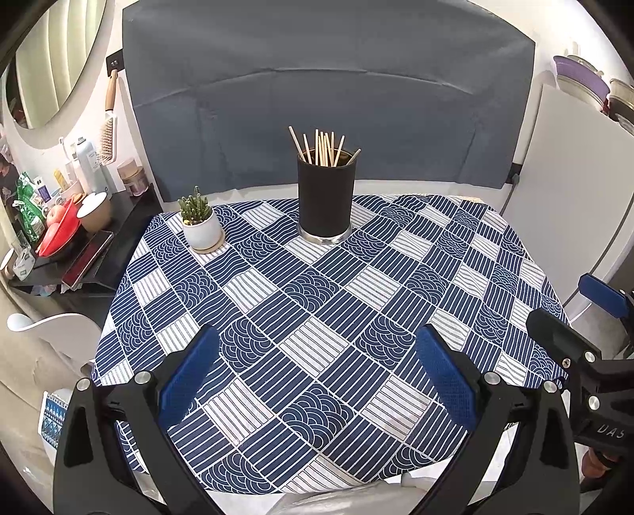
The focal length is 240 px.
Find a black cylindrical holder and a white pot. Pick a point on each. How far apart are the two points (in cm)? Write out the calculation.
Black cylindrical holder: pixel (324, 196), depth ≈ 41.9 cm
White pot: pixel (201, 227), depth ≈ 42.0 cm
Gap across the image ≈ 23.6 cm
Depth gap = 42.0 − 41.9 = 0.1 cm
Distance = √(gap across the image² + depth gap²) = √(23.6² + 0.1²) = 23.6 cm
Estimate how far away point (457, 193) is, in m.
0.706
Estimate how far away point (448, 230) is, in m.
0.514
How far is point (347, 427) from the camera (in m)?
0.252
